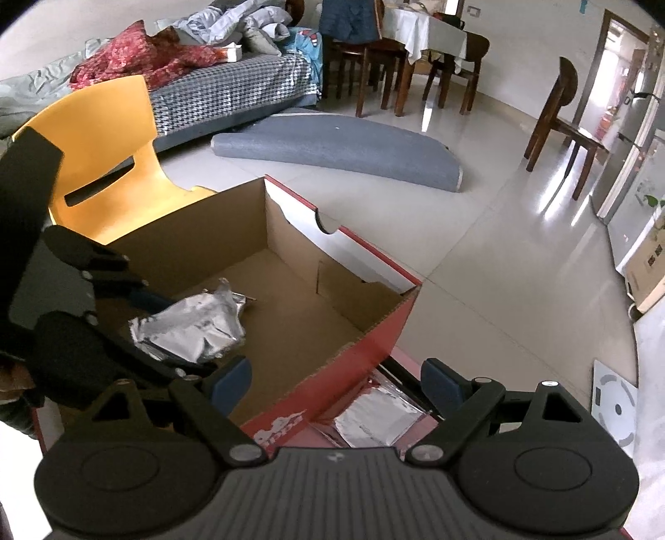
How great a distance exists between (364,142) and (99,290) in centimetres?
116.8

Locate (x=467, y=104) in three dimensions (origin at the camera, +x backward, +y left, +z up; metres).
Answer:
(-2.153, -1.140, 1.584)

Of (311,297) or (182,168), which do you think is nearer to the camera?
(311,297)

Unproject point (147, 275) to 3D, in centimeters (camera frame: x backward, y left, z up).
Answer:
(-31.0, 21.7, 1.4)

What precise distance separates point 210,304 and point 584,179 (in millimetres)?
2052

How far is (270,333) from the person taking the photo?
0.341m

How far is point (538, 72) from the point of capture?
2331 millimetres

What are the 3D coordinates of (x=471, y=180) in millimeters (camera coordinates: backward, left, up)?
(-1265, -624, 493)

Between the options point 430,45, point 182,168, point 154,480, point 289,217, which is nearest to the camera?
point 154,480

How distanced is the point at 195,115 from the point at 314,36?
2.497ft

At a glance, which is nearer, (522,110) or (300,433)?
(300,433)

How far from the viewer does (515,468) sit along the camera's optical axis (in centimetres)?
4.3

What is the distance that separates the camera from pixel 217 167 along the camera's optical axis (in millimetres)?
1081

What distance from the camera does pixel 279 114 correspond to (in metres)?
1.351

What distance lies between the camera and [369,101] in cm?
194.8

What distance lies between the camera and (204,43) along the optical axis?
3.389ft

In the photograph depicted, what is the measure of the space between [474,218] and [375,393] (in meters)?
0.967

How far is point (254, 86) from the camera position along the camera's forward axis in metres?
1.159

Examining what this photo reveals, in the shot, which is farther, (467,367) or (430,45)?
(430,45)

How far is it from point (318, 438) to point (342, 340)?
0.115 metres

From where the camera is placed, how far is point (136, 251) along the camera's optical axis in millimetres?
282

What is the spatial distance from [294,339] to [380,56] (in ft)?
6.014

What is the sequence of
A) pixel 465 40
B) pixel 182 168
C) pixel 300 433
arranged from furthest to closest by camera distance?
pixel 465 40 → pixel 182 168 → pixel 300 433
